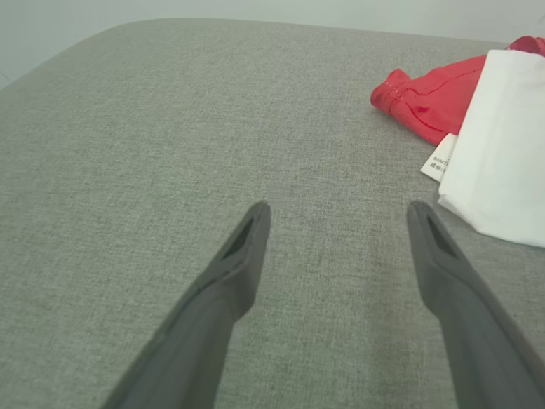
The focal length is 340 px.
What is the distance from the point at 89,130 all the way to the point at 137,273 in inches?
5.02

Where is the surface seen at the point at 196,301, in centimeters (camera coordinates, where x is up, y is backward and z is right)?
(-2.1, -7.7, -1.6)

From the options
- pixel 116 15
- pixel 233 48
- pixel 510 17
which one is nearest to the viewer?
pixel 233 48

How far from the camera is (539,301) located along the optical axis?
0.427 feet

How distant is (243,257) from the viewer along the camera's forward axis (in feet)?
0.29

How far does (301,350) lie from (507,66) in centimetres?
21.1

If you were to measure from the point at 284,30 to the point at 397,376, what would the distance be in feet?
1.15

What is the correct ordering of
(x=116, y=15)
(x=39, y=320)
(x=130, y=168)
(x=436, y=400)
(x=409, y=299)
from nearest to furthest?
(x=436, y=400), (x=409, y=299), (x=39, y=320), (x=130, y=168), (x=116, y=15)

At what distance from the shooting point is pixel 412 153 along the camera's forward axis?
7.67 inches

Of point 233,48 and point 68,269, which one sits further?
point 233,48

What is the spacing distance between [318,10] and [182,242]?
0.51 m

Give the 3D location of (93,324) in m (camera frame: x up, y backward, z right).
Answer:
(-0.051, -0.157, -0.075)

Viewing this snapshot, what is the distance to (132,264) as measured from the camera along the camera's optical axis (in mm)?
172

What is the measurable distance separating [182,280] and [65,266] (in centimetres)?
5.9

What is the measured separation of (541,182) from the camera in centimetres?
15.8

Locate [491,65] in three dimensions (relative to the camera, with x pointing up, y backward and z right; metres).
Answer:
(0.091, -0.196, 0.141)

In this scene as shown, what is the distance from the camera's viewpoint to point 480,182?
0.540 ft

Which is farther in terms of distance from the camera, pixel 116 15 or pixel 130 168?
pixel 116 15

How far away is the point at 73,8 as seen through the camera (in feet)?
2.13

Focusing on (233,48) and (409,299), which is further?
(233,48)

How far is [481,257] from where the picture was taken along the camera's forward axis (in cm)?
14.6

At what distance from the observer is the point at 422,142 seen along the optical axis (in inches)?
7.85

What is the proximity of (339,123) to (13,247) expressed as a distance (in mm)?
191
